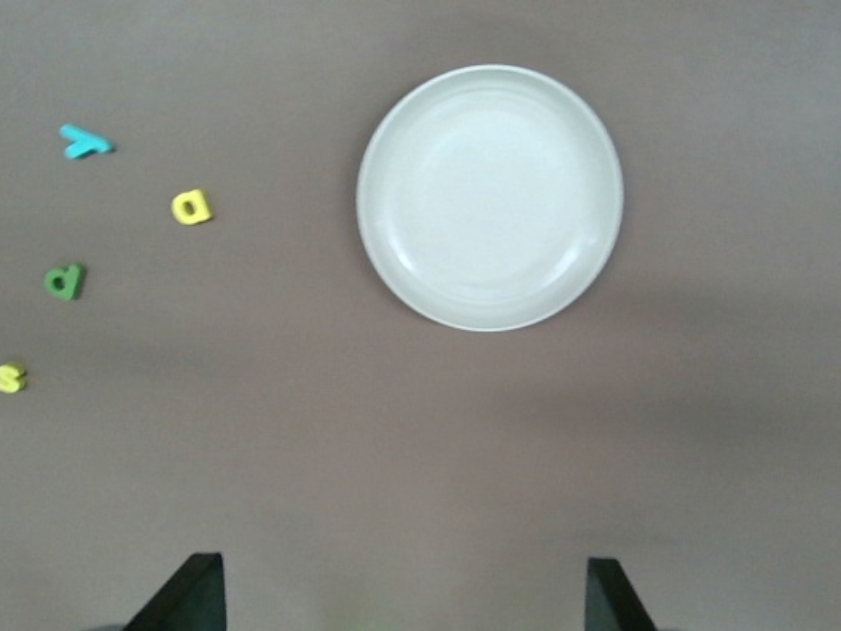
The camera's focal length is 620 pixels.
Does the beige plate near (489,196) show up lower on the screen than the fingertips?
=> No.
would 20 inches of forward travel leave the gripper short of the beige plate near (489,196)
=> No
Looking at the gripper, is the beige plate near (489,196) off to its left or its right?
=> I'm going with right.
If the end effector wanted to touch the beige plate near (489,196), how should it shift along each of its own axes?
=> The gripper should go 1.7 inches right, 5.5 inches up and 13.2 inches forward.
